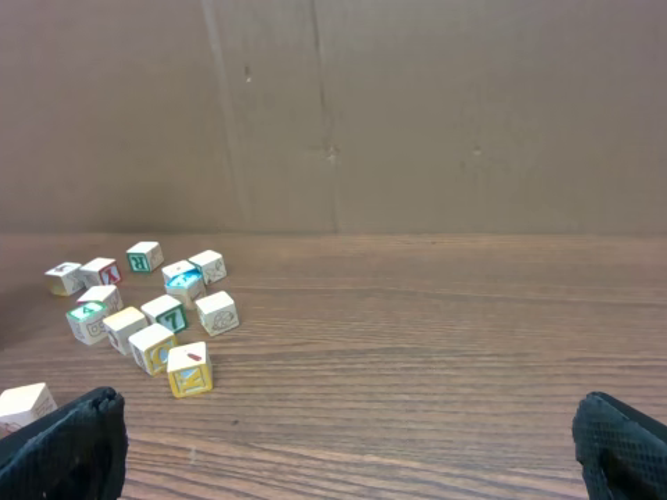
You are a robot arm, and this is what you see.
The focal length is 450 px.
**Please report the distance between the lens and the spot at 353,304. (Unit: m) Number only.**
0.477

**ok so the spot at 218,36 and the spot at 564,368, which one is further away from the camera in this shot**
spot at 218,36

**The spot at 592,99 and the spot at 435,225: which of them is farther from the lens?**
spot at 435,225

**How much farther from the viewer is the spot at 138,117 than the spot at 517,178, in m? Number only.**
0.107

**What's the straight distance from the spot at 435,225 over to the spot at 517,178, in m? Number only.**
0.123

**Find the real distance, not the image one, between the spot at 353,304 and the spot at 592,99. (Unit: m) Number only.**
0.364

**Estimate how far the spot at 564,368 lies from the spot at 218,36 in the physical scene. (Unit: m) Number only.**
0.548

